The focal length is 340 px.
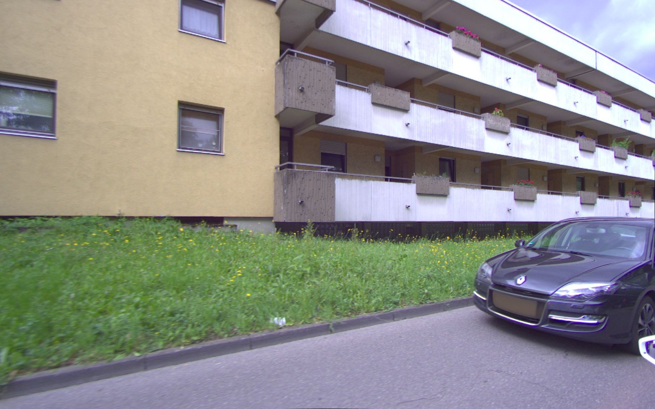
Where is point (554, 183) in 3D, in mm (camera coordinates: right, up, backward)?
(13203, 1350, -19784)

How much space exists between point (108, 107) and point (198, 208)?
2749 millimetres

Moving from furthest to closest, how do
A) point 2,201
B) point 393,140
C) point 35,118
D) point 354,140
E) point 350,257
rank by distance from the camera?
1. point 393,140
2. point 354,140
3. point 35,118
4. point 2,201
5. point 350,257

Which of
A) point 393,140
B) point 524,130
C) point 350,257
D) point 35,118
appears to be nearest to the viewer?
point 350,257

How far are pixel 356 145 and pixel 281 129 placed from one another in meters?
2.75

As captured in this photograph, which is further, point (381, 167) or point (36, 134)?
point (381, 167)

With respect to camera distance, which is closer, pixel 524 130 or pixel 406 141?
pixel 406 141

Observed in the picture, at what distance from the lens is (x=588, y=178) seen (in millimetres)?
21450

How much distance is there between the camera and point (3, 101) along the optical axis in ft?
21.4

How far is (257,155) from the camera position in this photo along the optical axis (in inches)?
345

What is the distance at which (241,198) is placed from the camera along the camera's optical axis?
8.54 metres

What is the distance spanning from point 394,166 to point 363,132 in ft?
10.6

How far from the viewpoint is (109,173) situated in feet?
23.4

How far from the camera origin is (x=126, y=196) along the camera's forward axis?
7282 millimetres

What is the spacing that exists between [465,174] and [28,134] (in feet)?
49.2

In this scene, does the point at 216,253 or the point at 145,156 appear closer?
the point at 216,253

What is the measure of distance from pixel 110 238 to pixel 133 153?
2.01m

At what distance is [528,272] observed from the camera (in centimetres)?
408

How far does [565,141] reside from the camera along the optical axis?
17.0m

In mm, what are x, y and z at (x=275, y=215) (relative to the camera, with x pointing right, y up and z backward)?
(-1398, -215, -8600)

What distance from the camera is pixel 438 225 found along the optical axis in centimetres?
1474

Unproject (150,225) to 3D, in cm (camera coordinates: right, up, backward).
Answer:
(-384, -38, -719)

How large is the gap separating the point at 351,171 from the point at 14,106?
8.96m
